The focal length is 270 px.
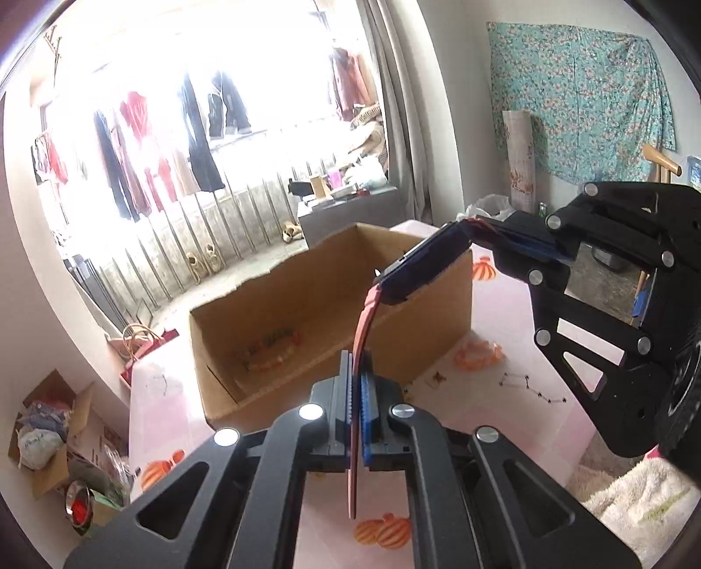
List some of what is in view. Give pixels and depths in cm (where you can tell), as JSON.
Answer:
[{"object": "table", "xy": [504, 416], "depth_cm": 22.3}, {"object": "beaded bracelet", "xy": [272, 350]}, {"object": "watch", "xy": [421, 267]}, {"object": "open cardboard box", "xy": [307, 315], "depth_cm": 40.8}]

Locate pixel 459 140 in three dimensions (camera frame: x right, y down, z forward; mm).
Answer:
(586, -845, 1213)

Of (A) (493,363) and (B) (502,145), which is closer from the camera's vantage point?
(A) (493,363)

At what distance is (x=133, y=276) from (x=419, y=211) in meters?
2.112

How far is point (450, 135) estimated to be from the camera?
3.953 feet

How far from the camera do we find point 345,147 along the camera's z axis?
5.610ft

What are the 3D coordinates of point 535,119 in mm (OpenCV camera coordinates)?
(1156, -1110, 1128)

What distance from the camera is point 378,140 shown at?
1.552 meters

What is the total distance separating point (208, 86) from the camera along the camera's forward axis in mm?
1158

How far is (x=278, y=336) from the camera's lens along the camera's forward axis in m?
0.392

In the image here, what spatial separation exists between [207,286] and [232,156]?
102.8 centimetres

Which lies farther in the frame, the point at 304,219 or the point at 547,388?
the point at 304,219

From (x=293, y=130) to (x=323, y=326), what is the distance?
214.0 cm

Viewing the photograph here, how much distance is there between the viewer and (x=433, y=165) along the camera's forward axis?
1.422 meters

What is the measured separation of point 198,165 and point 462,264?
1.727 metres

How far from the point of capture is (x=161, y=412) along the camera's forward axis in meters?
0.323

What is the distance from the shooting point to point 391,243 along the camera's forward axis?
362mm

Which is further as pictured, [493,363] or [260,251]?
[260,251]
